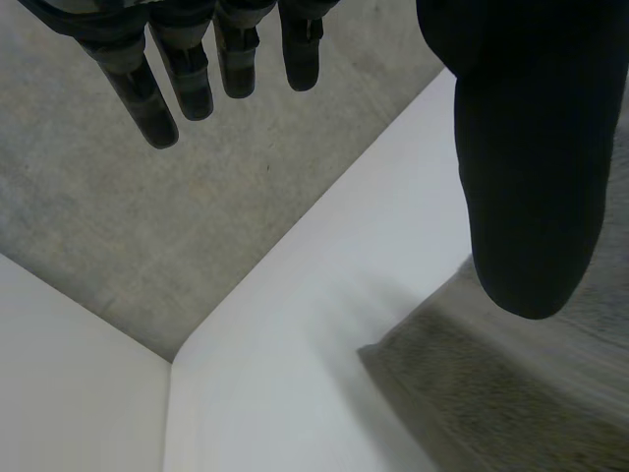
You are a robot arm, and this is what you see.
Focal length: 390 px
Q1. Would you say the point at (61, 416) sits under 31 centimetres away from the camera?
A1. no

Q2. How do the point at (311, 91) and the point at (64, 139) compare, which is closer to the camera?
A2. the point at (64, 139)

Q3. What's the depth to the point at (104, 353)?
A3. 54.1 centimetres

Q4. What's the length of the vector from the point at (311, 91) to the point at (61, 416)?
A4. 54.7 centimetres

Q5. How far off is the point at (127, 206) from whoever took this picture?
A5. 58.9 centimetres

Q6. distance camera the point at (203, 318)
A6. 66.9 centimetres

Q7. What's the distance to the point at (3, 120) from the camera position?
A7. 51.6 centimetres

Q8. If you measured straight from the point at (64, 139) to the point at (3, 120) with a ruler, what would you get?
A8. 7.3 centimetres

